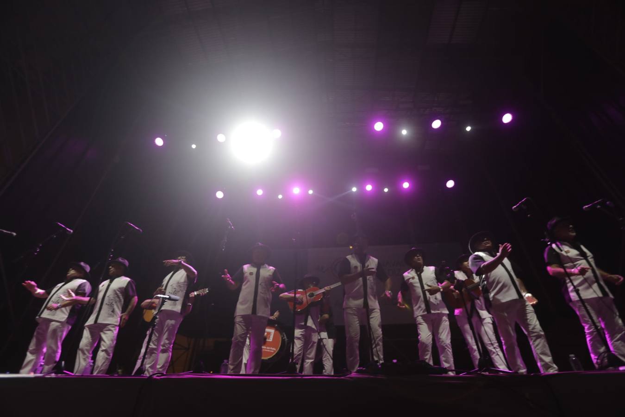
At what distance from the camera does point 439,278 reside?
4551 millimetres

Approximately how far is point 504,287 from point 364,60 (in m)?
4.95

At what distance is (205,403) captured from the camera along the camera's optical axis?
1.85m

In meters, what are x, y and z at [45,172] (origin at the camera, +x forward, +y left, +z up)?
(4.33, 3.91, 0.53)

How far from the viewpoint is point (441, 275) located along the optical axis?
3107 mm

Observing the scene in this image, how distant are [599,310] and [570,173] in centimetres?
268

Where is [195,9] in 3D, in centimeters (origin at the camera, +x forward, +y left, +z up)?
(525, 208, 354)

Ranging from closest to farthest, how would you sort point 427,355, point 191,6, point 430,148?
point 427,355 < point 191,6 < point 430,148

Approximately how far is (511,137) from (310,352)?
605cm

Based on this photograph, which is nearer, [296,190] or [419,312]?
[419,312]

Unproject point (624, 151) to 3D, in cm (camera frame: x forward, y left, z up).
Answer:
(393, -414, 75)

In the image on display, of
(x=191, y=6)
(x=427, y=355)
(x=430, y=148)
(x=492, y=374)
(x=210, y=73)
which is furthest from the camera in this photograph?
(x=430, y=148)

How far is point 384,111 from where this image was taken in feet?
24.1

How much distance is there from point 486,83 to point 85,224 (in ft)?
28.1

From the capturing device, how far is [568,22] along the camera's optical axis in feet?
16.1

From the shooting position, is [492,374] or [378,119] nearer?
[492,374]

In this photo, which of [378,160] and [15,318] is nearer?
[15,318]

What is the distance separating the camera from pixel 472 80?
654cm

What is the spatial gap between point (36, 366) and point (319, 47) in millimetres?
6918

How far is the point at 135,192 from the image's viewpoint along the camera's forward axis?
20.1 ft

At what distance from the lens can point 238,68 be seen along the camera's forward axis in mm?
6418

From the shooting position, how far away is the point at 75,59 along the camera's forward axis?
16.1 ft

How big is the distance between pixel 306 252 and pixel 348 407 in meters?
6.13
